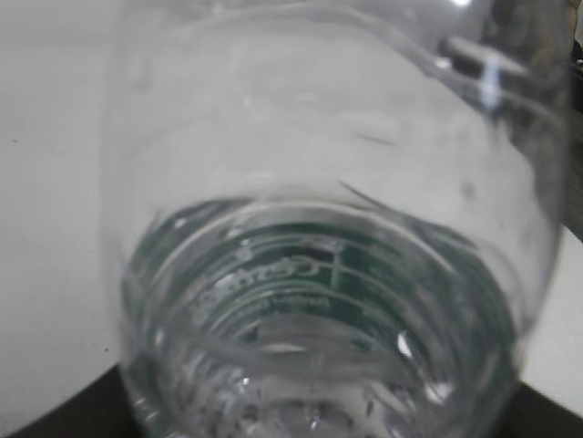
What's the z-distance of the surface at <18, 401> from the camera, in cm? I'd say 14.4 cm.
Can you measure the surface at <15, 213> to the surface at <55, 227>, in cm? Around 1.8 cm.
What distance is the surface at <55, 227> from the camera at, in cm? Around 19.8 cm.
How far is the surface at <78, 207> from the surface at <24, 192>, in cm? approx 2.6 cm
What's the z-distance of the surface at <29, 218> from the camera, in cm? Close to 19.8 cm.
